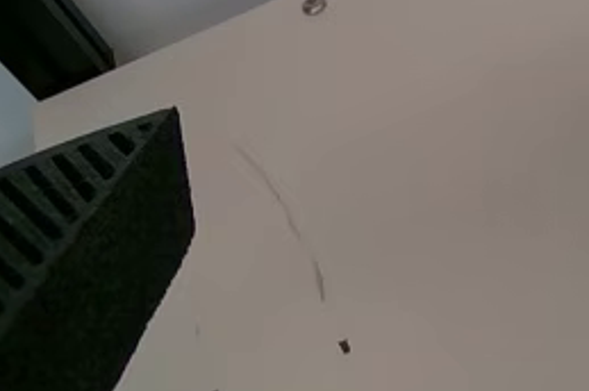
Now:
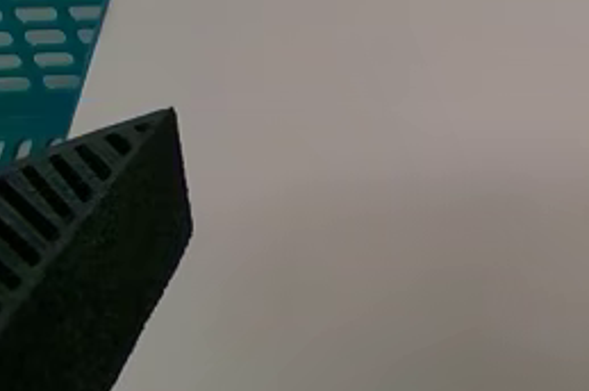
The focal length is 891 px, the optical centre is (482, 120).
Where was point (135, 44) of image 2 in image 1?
out of view
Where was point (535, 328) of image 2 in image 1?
out of view
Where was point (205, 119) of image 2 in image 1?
out of view
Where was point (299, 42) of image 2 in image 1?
out of view
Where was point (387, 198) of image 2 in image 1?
out of view
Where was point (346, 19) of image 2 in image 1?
out of view
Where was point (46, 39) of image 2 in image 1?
out of view
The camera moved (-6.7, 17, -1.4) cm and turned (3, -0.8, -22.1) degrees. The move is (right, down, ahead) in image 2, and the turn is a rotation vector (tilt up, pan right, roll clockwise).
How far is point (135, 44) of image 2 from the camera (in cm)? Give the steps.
Same point in image 1: out of view, so can't triangulate
Depth ≈ 33.3 cm
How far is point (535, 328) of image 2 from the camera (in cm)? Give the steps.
Same point in image 1: out of view, so can't triangulate
Depth ≈ 26.1 cm
